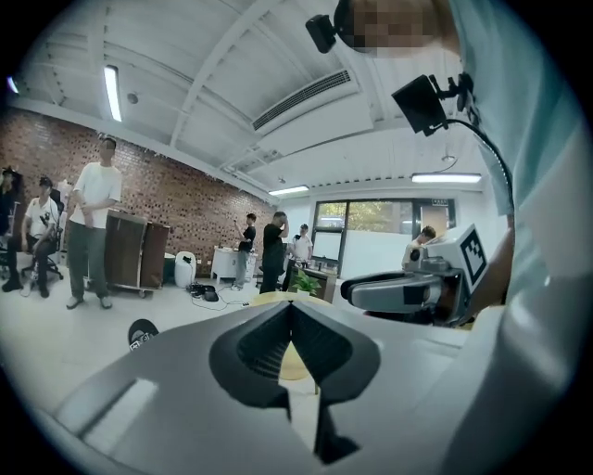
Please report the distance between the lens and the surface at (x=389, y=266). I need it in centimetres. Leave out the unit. 277
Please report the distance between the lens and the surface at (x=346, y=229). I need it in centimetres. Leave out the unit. 356
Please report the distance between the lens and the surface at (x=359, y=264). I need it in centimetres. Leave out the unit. 321
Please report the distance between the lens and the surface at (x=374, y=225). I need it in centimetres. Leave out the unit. 316
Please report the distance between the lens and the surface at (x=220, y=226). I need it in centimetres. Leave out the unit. 332
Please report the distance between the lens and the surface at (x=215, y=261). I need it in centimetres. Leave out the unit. 311
